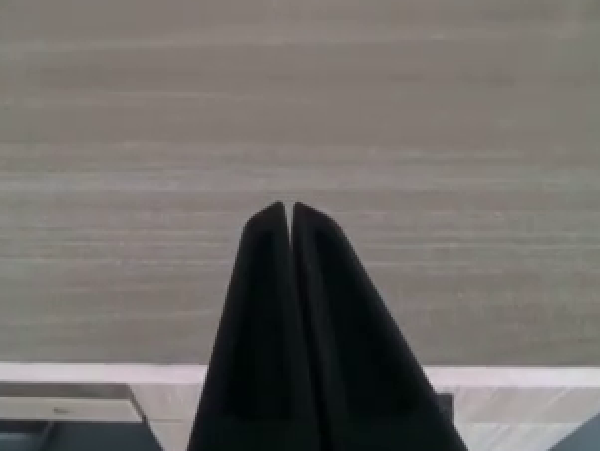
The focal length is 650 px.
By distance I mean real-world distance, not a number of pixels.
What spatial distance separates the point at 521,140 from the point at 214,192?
22.5cm

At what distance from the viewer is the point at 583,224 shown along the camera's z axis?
1.492ft

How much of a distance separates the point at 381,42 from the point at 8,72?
295 mm

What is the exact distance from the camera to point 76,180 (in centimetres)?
43.5

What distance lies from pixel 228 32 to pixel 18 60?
0.168 metres

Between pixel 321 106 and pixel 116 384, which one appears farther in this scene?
pixel 321 106

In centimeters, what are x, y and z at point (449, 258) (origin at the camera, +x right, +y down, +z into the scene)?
(9.4, 2.1, 42.9)

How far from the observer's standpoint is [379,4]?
0.570 m

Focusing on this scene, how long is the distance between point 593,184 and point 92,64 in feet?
1.235

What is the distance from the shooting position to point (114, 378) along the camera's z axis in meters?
0.369

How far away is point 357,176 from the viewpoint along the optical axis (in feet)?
1.506

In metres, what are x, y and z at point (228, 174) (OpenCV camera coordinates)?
(-0.050, -0.035, 0.450)

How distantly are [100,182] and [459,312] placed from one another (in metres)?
0.247

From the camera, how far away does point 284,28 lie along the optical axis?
0.545 m

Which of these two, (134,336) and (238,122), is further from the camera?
(238,122)

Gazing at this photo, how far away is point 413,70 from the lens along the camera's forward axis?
0.526 metres

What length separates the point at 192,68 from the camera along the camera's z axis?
0.508m

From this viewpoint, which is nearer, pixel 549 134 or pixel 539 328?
pixel 539 328

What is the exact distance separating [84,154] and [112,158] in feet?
0.066

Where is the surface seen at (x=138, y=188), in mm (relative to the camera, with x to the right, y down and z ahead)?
(-110, -25, 436)

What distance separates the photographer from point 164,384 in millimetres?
374
